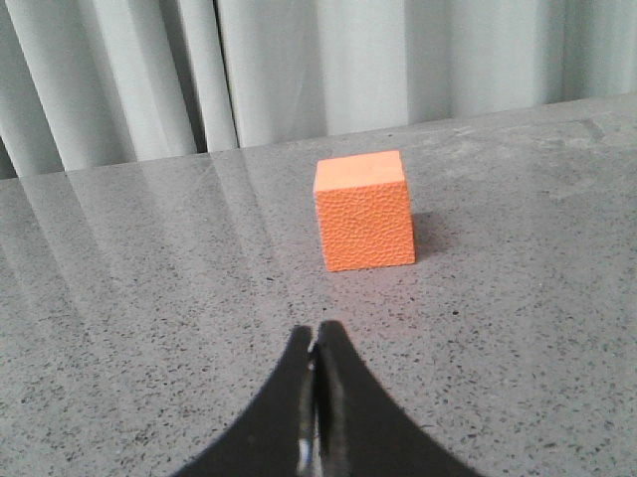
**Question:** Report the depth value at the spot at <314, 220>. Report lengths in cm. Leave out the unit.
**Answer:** 41.6

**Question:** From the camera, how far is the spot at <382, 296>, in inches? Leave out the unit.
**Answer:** 11.6

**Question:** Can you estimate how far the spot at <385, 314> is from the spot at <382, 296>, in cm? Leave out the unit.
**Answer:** 1.9

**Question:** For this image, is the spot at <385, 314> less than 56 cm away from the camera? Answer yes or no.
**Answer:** yes

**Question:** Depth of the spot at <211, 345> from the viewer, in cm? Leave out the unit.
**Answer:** 27.8

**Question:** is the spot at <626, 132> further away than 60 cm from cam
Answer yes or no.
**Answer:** no

